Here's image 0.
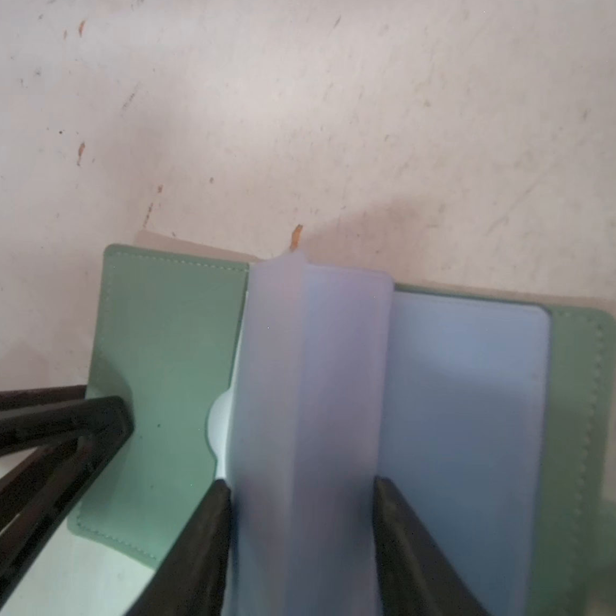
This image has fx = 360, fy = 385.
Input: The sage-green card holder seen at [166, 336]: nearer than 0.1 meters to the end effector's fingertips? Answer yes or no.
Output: yes
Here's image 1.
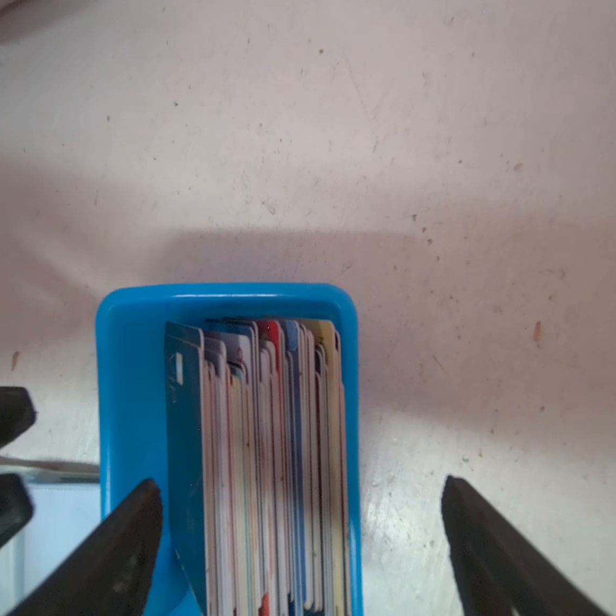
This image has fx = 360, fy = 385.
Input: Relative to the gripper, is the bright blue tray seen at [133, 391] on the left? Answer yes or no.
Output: yes
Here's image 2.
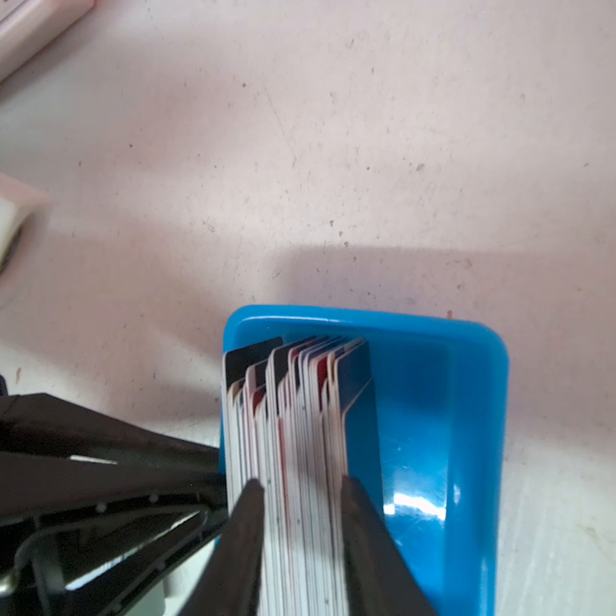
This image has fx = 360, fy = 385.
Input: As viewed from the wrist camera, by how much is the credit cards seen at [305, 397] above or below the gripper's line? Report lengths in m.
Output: up: 0.022
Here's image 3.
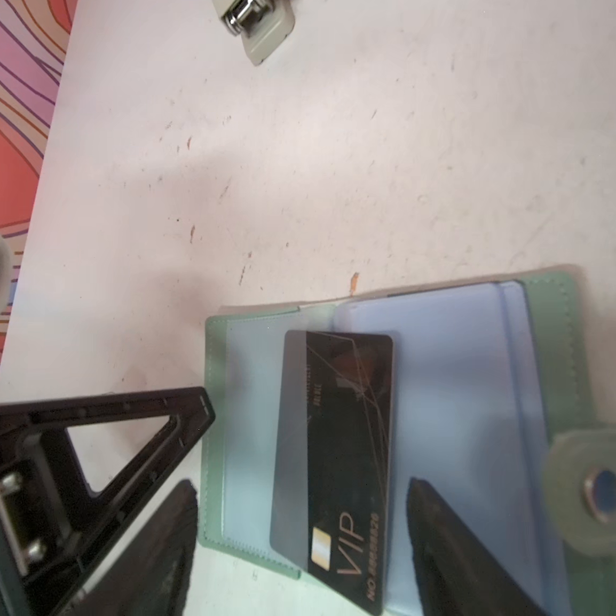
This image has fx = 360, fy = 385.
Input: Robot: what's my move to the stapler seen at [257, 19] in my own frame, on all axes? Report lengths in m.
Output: left: 0.019, up: 0.126, forward: 0.184
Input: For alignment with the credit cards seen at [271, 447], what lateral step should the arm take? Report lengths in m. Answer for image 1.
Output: left: 0.007
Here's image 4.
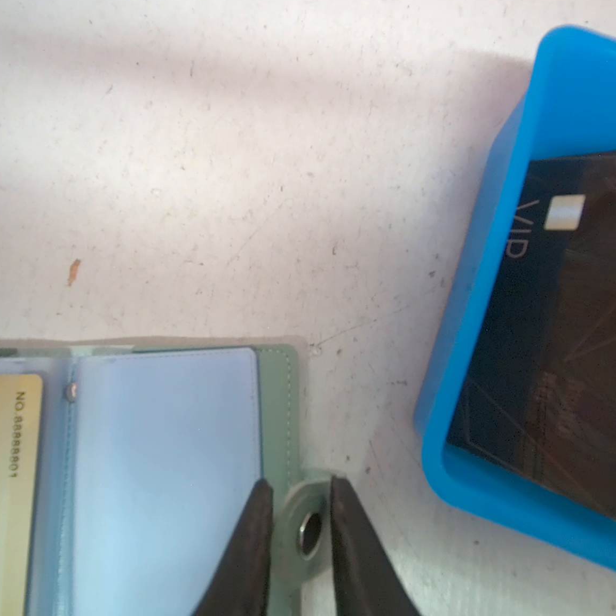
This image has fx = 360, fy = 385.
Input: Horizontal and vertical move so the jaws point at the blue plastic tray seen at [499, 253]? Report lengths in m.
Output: right: 0.055, up: 0.054
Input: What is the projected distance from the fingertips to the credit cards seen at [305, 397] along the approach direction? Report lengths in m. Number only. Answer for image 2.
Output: 0.012
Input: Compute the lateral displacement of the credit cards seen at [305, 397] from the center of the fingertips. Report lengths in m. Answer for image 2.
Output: right: 0.003
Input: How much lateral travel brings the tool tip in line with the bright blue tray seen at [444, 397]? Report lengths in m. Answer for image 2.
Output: right: 0.060
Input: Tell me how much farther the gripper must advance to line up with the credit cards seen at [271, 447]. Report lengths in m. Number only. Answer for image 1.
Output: 0.022
